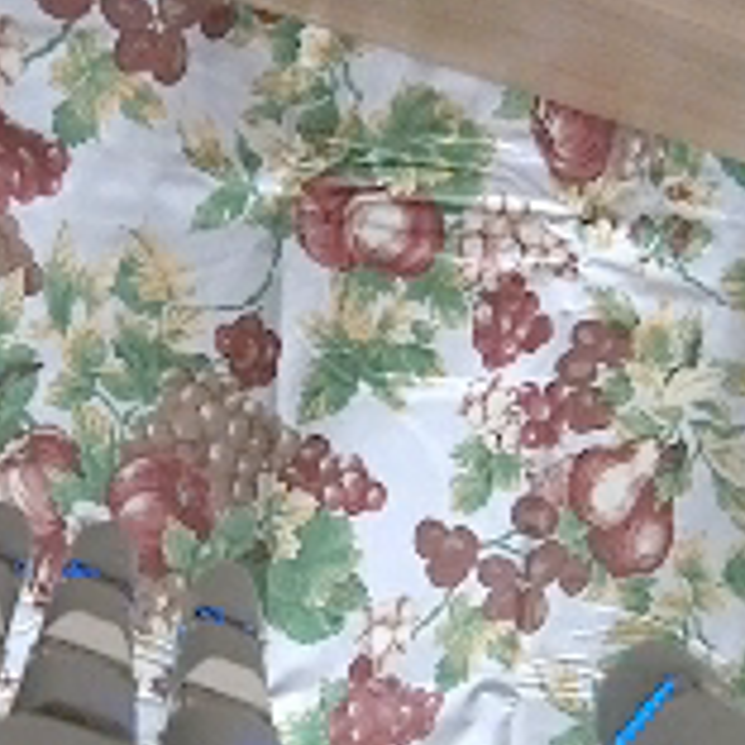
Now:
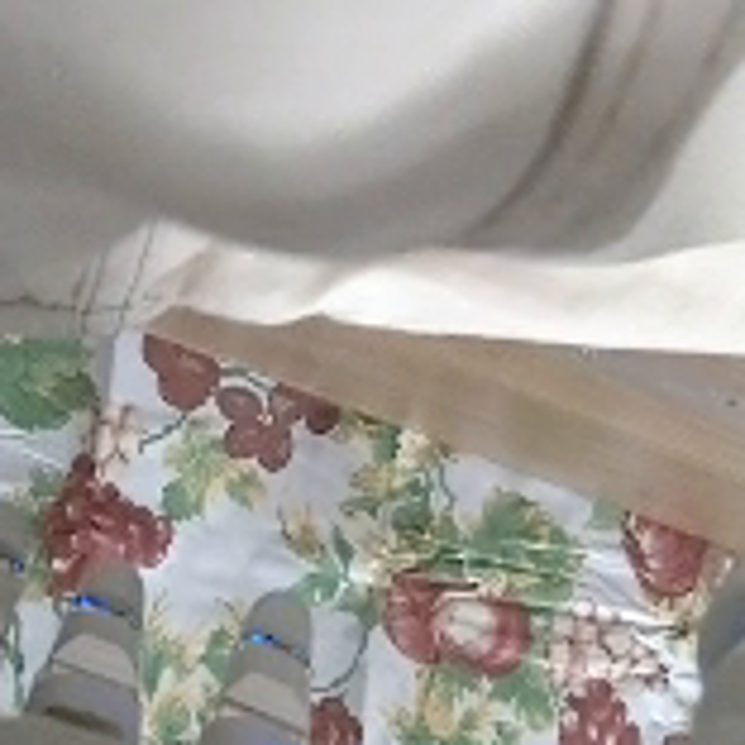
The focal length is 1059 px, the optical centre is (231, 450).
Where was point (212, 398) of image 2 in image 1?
[96, 5]
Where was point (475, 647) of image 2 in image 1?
[388, 249]
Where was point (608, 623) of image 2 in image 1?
[519, 214]
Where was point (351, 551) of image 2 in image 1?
[257, 161]
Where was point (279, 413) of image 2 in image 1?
[171, 18]
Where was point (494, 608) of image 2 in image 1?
[405, 209]
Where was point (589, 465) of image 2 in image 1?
[499, 34]
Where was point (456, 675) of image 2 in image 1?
[370, 279]
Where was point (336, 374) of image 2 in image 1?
out of view
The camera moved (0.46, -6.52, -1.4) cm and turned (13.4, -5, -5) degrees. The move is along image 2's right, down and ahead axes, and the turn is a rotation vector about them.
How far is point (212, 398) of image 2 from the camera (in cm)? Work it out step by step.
In image 1: (96, 5)
Lens distortion: small, but non-square pixels can throw off triangulation
Depth: about 69.9 cm
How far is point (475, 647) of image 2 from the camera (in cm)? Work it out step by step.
In image 1: (388, 249)
Lens distortion: small, but non-square pixels can throw off triangulation
Depth: about 67.2 cm
